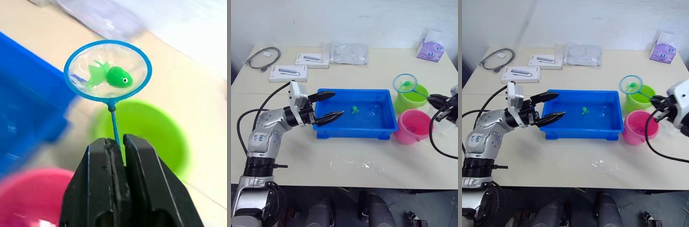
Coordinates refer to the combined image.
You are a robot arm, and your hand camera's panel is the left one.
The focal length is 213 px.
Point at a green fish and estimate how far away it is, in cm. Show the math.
Location: (110, 76)
Edge pixels: (90, 73), (129, 74)
Apparent size = √((129 - 90)² + (74 - 73)²) = 39 px
Actual size ≈ 3.3 cm
Depth = focal length · actual size / apparent size = 213 · 3.3 / 39 = 18.0 cm
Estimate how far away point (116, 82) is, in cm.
17.4
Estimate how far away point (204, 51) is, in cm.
55.3
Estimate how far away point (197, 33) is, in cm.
56.8
